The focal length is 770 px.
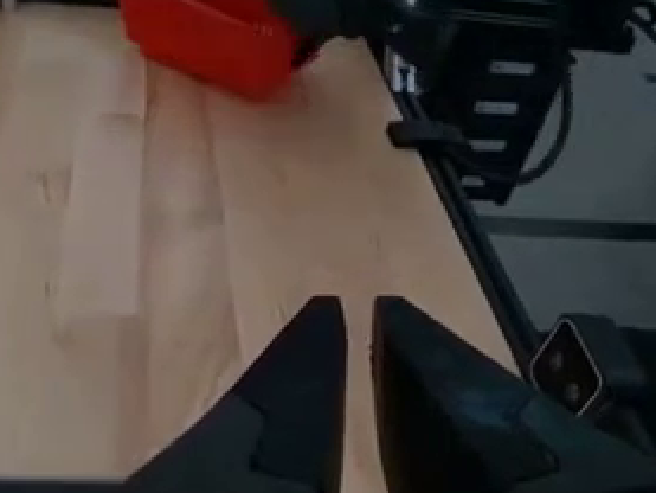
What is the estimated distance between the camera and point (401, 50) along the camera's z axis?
519mm

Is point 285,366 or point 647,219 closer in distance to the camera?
point 285,366

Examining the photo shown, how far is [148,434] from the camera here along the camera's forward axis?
0.35 m

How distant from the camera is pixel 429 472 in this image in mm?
80

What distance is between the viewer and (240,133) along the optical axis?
54.2cm

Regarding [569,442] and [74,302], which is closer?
[569,442]

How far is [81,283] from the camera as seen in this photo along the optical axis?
1.332 feet

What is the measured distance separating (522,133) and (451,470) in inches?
30.32

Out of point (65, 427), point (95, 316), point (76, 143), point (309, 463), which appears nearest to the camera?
point (309, 463)

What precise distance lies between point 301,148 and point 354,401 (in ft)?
0.71

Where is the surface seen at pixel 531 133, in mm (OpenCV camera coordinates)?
(214, -119, 811)

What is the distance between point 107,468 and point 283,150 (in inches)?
10.62

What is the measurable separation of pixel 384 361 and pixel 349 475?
27.4 centimetres

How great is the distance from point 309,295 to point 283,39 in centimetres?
21.0

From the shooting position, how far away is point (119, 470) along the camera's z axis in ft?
1.09

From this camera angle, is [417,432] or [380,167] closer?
[417,432]

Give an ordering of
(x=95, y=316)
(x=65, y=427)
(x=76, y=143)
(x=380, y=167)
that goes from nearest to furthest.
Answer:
(x=65, y=427) → (x=95, y=316) → (x=76, y=143) → (x=380, y=167)

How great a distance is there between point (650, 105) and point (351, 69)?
2438 mm

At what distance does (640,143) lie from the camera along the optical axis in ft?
8.34

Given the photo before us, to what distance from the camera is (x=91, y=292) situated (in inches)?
15.88

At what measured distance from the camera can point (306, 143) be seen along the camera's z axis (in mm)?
551

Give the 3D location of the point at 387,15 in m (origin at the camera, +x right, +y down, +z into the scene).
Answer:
(0.040, -0.156, 0.513)

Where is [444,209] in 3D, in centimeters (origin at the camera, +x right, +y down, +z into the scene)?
(7.8, -2.5, 52.4)
